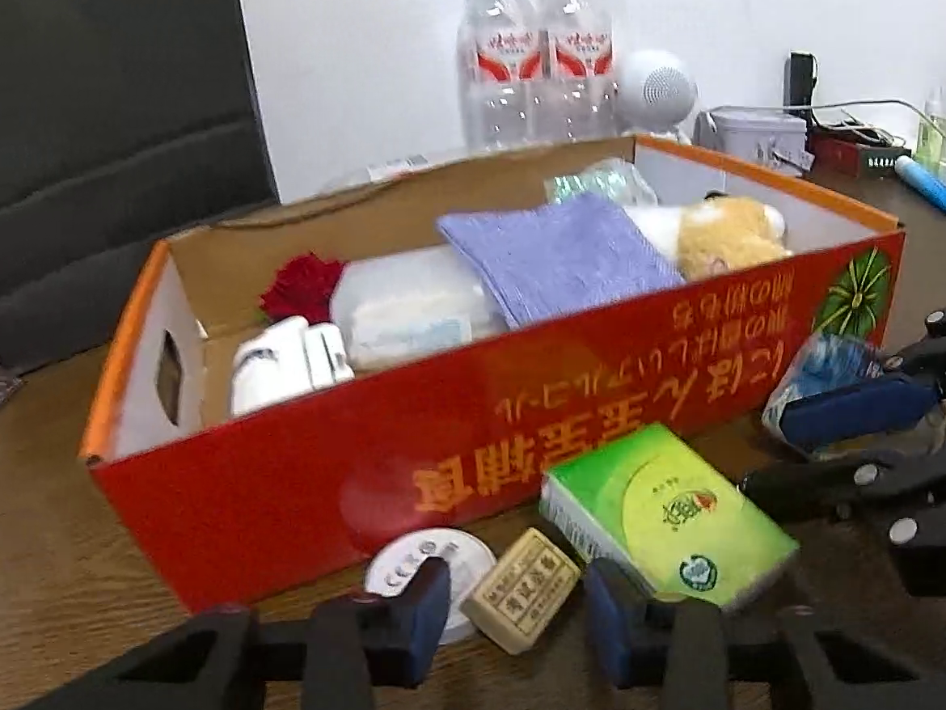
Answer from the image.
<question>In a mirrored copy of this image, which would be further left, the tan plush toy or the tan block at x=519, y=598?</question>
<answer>the tan plush toy</answer>
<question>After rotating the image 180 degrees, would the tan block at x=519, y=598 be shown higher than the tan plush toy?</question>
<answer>yes</answer>
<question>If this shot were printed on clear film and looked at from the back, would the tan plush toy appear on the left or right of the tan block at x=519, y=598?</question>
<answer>left</answer>
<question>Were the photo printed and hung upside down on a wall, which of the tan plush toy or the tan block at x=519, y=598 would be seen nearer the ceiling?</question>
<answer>the tan block</answer>
